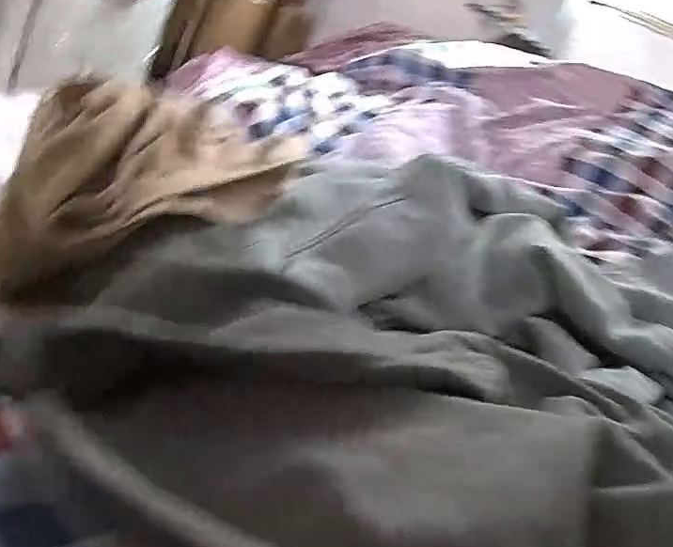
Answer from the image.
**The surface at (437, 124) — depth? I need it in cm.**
The surface at (437, 124) sits about 75.1 cm away.

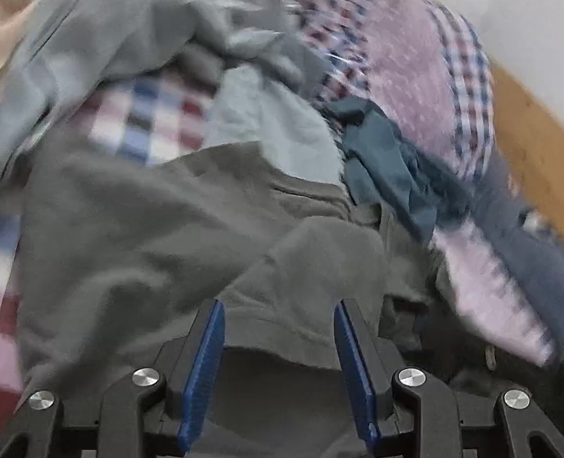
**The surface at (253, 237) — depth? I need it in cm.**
The surface at (253, 237) sits about 19.9 cm away.

